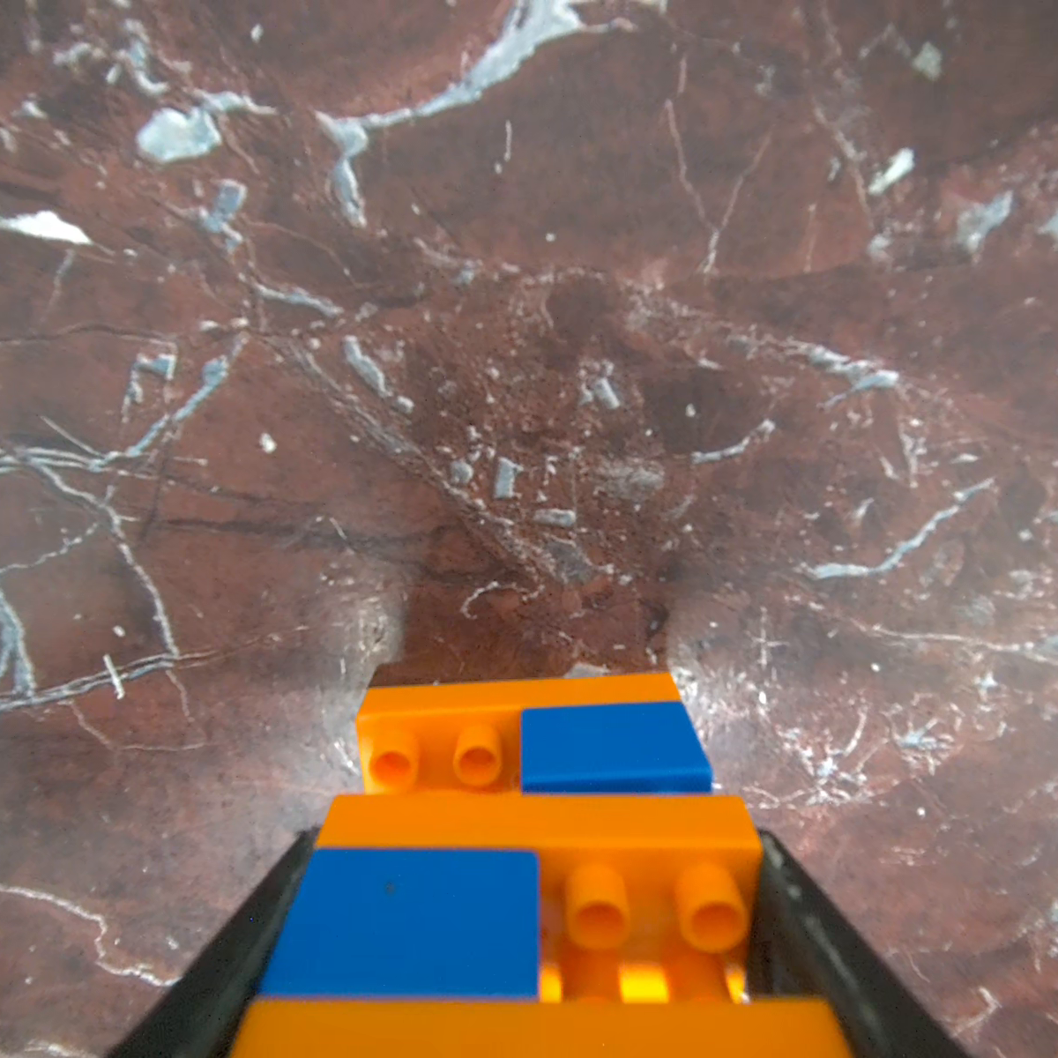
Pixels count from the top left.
Would the claim 'the lego near 625,747 sits to the left of the blue square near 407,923 from the camera's view' be accurate?
no

Which side of the blue square, right or left from the camera's view, is nearer to the lego near 625,747 for a hand to reach in?
right

